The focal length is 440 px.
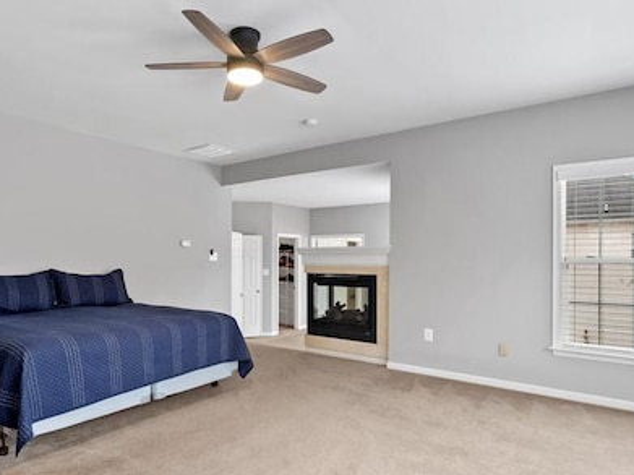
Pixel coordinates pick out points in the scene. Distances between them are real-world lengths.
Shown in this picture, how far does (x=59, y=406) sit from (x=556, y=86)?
14.4 ft

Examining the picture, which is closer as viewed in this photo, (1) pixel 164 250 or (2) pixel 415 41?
(2) pixel 415 41

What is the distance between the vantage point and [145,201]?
5.49 m

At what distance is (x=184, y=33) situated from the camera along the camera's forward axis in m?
2.76

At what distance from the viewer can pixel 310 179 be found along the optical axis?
608cm

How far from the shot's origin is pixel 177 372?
3396 millimetres

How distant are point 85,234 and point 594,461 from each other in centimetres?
498

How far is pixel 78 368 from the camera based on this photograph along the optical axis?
272 centimetres

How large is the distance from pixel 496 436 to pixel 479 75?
265cm

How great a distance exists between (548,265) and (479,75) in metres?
1.77

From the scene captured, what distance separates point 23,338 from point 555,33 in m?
3.90

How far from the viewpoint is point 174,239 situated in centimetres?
583

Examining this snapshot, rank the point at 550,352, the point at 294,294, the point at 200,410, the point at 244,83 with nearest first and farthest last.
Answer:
the point at 244,83, the point at 200,410, the point at 550,352, the point at 294,294

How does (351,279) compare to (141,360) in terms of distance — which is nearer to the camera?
(141,360)

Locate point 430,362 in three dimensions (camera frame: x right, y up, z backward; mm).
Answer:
(1168, -1321, -4684)

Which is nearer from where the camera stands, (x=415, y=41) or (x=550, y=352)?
(x=415, y=41)

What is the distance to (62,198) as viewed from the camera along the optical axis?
4.65 metres

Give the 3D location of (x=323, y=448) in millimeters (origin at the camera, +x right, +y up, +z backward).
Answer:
(31, -1355, -2785)

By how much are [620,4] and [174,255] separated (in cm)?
505

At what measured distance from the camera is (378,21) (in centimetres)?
273

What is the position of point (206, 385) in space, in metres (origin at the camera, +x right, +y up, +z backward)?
(-1.06, -1.41, -4.08)

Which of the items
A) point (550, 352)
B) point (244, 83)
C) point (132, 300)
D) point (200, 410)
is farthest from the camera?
point (132, 300)

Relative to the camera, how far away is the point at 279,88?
369 centimetres
